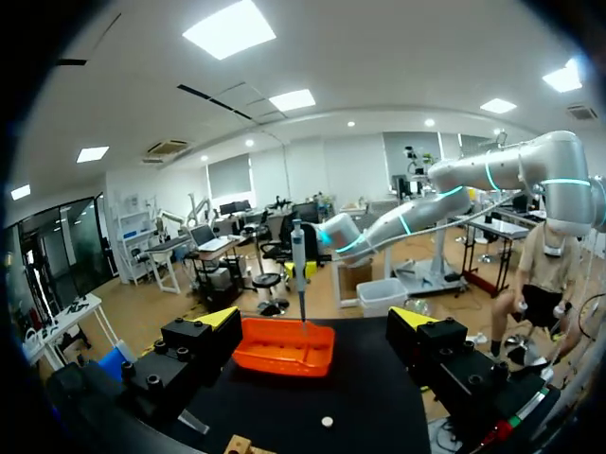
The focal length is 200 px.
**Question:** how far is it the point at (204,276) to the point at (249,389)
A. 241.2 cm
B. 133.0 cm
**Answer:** A.

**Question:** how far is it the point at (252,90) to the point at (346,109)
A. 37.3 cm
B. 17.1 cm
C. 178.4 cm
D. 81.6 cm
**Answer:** C.

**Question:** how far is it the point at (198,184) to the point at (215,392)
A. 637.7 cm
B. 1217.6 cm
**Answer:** A.

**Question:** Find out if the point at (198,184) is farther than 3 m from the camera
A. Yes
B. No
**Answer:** A.

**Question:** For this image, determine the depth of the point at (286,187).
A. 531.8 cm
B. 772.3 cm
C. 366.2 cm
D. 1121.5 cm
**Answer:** A.

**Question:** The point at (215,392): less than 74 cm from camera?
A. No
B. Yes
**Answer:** B.

